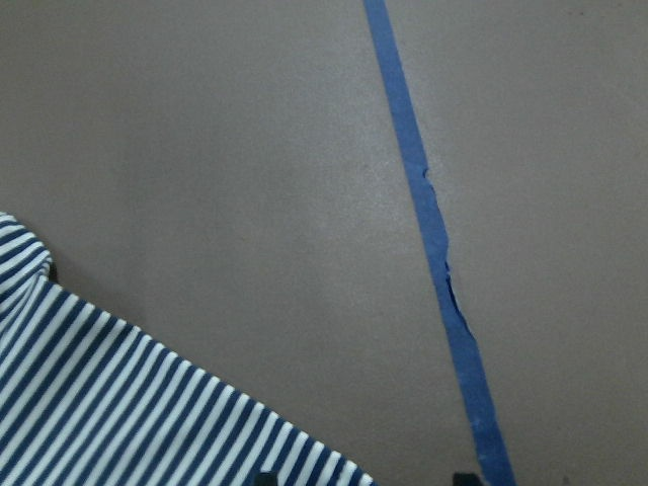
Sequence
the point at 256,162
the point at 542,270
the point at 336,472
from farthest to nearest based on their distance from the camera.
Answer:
the point at 256,162 → the point at 542,270 → the point at 336,472

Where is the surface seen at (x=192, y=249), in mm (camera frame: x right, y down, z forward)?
(-54, 3, 190)

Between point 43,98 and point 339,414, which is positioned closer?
point 339,414

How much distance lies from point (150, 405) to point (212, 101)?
132 millimetres

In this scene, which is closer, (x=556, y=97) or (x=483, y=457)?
(x=483, y=457)

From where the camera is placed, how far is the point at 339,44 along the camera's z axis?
22.1 centimetres

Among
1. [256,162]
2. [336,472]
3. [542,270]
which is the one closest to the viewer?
[336,472]

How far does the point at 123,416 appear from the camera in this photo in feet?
0.548

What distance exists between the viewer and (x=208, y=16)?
231mm

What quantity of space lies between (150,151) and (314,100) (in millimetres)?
76

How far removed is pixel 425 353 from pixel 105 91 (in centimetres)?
18.5

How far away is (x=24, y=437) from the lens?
16.4 cm

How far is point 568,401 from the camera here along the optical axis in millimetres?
163

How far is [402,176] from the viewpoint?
0.643ft

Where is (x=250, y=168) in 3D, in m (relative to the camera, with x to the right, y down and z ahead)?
(-0.032, -0.031, 0.201)

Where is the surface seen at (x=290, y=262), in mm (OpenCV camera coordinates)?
(-14, 8, 186)

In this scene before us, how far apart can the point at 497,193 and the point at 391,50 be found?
85 millimetres

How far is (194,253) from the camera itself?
19.0 centimetres

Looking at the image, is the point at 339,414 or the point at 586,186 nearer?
the point at 339,414

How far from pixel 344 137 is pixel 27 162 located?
0.466 feet

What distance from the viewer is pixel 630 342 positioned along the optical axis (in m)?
0.169

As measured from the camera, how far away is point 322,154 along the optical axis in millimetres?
202

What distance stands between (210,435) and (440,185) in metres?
0.130
